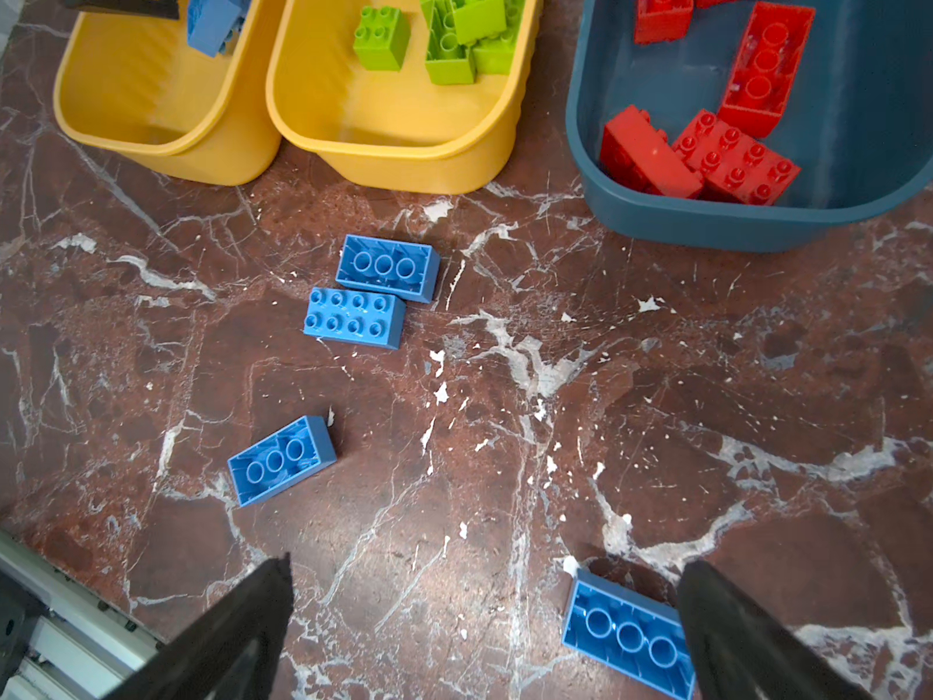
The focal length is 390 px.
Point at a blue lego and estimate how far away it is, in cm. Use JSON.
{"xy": [379, 266], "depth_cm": 26.7}
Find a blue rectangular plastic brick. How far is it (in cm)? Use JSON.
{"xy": [620, 628], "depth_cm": 20.4}
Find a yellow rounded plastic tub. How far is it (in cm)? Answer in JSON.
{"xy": [402, 132], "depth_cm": 29.8}
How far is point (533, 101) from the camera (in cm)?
28.3
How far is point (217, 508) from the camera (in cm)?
28.9
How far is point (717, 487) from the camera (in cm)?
22.3
